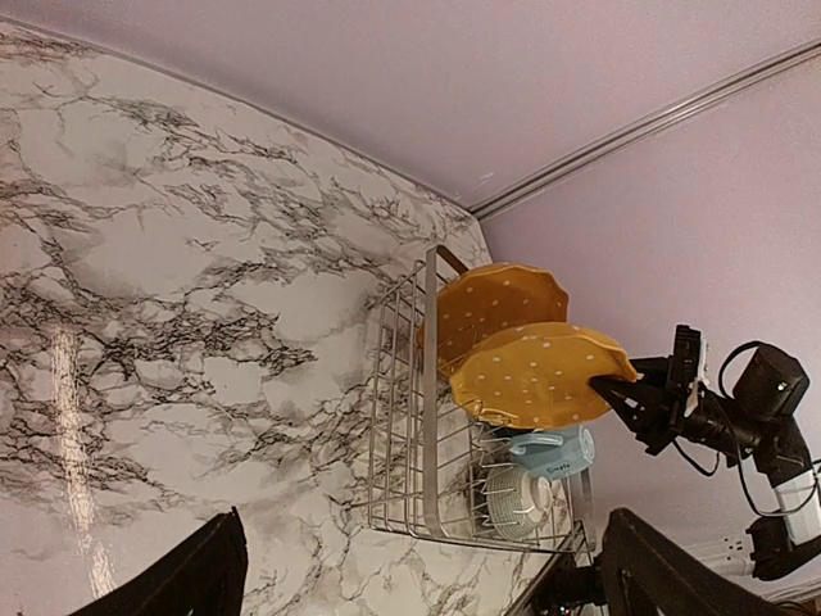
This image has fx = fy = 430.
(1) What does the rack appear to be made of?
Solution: Metal wire
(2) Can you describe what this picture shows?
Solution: A black robot arm grips a spotted yellow-orange plate at a wire rack that also holds another similar plate, a light blue mug and a pale bowl or cup, on a white surface with dark marbling.
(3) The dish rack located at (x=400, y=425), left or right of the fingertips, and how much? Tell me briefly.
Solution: 0.022 m to the left, approximately.
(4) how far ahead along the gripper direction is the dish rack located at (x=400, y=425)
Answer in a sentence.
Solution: I'd say 0.325 m.
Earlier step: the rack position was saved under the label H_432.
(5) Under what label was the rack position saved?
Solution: The rack position was saved under the label H_432.
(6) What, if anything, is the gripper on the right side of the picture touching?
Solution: The gripper on the right is touching the edge of a yellow-orange plate with pale dots.
